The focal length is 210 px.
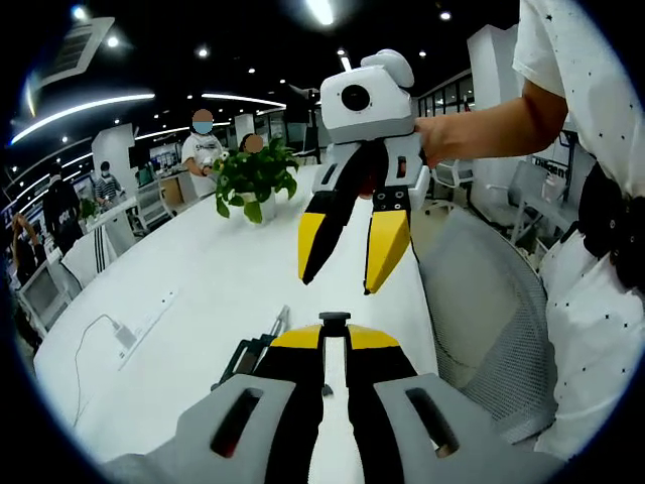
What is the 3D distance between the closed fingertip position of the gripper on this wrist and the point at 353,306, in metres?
0.288

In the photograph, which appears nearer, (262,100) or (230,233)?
(230,233)

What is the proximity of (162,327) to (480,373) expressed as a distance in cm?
59.7

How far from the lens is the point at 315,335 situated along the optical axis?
3.72 inches

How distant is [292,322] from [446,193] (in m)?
2.989

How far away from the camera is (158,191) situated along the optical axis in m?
2.374

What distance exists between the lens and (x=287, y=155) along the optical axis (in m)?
0.732

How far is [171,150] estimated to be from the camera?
4.782 meters

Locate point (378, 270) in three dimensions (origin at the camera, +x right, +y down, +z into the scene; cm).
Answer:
(2.6, 1.9, 11.1)

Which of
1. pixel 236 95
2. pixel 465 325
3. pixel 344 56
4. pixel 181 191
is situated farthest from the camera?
pixel 236 95

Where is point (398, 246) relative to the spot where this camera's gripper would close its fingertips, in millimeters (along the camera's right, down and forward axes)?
(35, -52, 3)

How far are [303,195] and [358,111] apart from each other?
3.010 ft

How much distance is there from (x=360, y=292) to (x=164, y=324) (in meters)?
0.448

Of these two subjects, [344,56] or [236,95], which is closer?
[344,56]

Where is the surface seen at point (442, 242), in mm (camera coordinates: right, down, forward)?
(236, 14, 405)

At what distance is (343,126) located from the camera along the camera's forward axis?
163 mm

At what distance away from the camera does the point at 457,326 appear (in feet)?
0.926

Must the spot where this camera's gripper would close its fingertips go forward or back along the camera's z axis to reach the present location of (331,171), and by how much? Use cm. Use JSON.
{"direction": "forward", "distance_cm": 5.3}

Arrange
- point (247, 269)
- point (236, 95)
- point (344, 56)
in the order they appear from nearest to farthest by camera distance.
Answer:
point (247, 269)
point (344, 56)
point (236, 95)

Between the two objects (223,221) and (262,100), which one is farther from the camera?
(262,100)

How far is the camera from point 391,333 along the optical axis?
323 millimetres

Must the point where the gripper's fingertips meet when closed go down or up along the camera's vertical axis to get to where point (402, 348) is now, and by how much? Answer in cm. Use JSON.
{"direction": "down", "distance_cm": 12.1}

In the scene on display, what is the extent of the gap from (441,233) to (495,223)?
70.18 inches

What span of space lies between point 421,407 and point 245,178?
2.419 ft

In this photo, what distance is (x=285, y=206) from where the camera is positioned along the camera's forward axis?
0.930 m

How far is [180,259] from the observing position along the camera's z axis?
0.583 meters

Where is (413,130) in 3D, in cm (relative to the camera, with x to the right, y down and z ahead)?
(7.1, -9.0, 15.6)
